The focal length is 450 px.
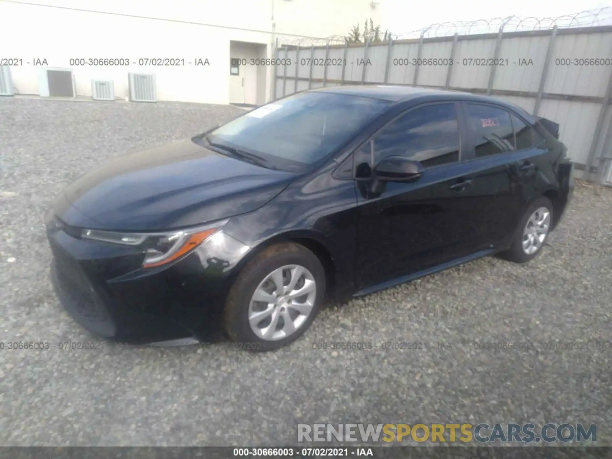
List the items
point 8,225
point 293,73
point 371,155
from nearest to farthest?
point 371,155 → point 8,225 → point 293,73

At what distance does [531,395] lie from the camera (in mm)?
2648

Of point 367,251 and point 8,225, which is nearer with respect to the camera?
point 367,251

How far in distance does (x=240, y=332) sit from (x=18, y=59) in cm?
1631

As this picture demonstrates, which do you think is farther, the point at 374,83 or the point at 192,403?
the point at 374,83

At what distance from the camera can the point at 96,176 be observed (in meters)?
3.07

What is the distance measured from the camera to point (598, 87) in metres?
7.44

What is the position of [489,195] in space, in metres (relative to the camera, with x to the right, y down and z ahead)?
(1.53, -0.29, 3.73)

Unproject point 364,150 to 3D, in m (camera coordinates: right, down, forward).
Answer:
(0.39, -0.53, 3.01)

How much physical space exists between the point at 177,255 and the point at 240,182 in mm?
620

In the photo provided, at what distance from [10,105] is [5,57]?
393 cm

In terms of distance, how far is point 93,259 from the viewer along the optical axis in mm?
2400

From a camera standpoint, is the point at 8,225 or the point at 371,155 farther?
the point at 8,225

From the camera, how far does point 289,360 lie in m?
2.79

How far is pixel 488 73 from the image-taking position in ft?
30.2

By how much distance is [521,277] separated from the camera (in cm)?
418

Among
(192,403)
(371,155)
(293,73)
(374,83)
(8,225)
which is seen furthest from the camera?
(293,73)

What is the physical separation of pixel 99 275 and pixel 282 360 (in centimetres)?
118

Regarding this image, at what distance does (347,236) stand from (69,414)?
72.3 inches

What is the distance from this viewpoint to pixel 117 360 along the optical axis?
2648mm

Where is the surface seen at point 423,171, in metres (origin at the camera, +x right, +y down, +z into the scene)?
(0.79, -0.39, 3.02)

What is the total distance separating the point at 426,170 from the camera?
130 inches

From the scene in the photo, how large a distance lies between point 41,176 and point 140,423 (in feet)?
16.1
